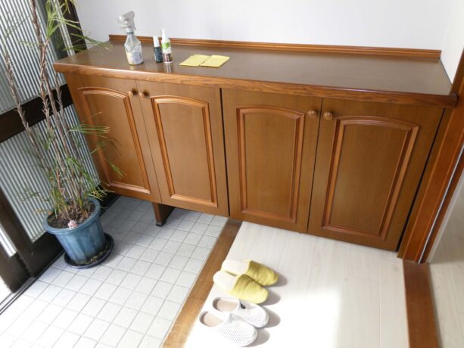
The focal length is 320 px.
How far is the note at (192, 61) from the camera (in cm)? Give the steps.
Edge pixels: (179, 64), (209, 56)
Actual size across the view ≈ 15.6 cm
Size in the image = sqrt((209 - 179)^2 + (64 - 56)^2) = 31 px
Distance = focal length * actual size / size in the image = 320 * 15.6 / 31 = 161.0 cm
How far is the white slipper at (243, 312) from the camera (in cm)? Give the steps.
Edge pixels: (214, 297), (268, 321)
Actual size across the view ≈ 25.0 cm
Size in the image = sqrt((268 - 214)^2 + (321 - 297)^2) = 59 px
Distance = focal length * actual size / size in the image = 320 * 25.0 / 59 = 135.6 cm
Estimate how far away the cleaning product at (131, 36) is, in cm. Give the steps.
Edge pixels: (126, 12), (136, 65)
Actual size across the view ≈ 25.9 cm
Size in the image = sqrt((136 - 126)^2 + (65 - 12)^2) = 54 px
Distance = focal length * actual size / size in the image = 320 * 25.9 / 54 = 153.5 cm
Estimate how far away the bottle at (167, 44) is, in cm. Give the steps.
Edge pixels: (163, 29), (168, 63)
Actual size across the view ≈ 17.0 cm
Size in the image = sqrt((168 - 163)^2 + (63 - 29)^2) = 34 px
Distance = focal length * actual size / size in the image = 320 * 17.0 / 34 = 160.0 cm
